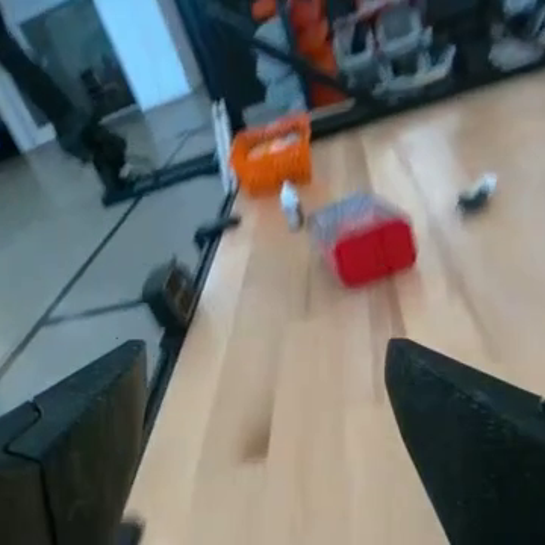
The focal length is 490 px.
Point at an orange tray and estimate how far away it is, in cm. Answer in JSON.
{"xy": [270, 158], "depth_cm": 63.8}
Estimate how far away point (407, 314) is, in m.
0.359
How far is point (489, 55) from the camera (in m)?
0.698
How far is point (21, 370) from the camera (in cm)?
219.3
